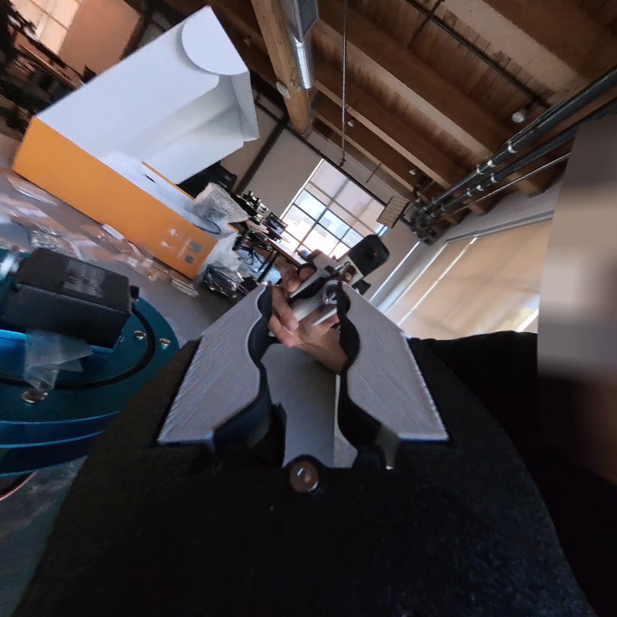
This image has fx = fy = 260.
1. Let me know the depth of point [255, 269].
Looks like 4.58 m.
2. Depth reading at point [149, 98]?
Approximately 0.37 m.
3. Estimate the distance between the camera and point [199, 56].
Roughly 0.36 m from the viewpoint.
4. Please compare point [414, 77] and point [65, 50] and say which is nearer to the camera.
Point [414, 77] is the nearer one.
5. Work out how far point [199, 56] is from point [255, 269].
My estimate is 4.31 m.
6. If I'm looking through this camera, how far away is point [143, 309]?
Roughly 0.18 m from the viewpoint.
